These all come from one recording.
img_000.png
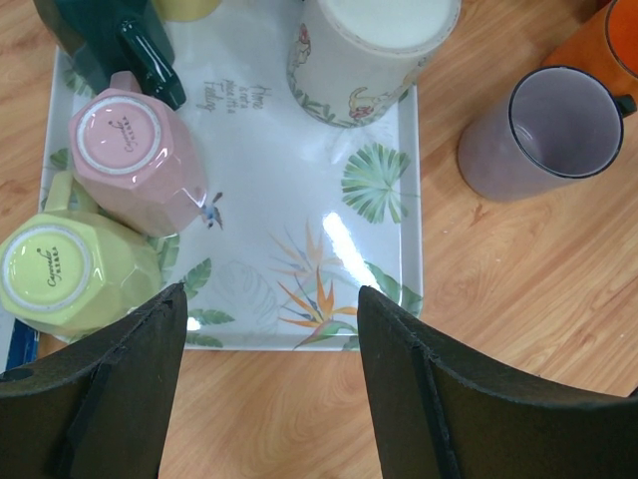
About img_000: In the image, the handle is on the left.
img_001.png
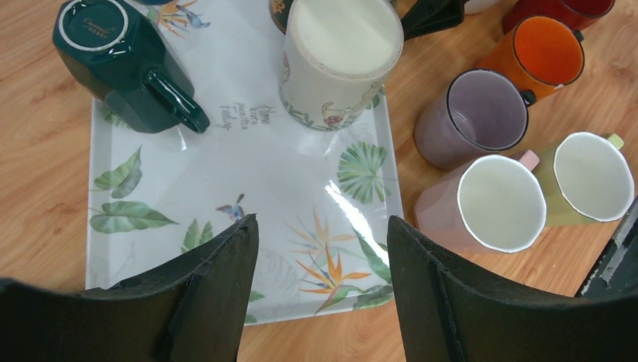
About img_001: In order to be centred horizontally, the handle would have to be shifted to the right.
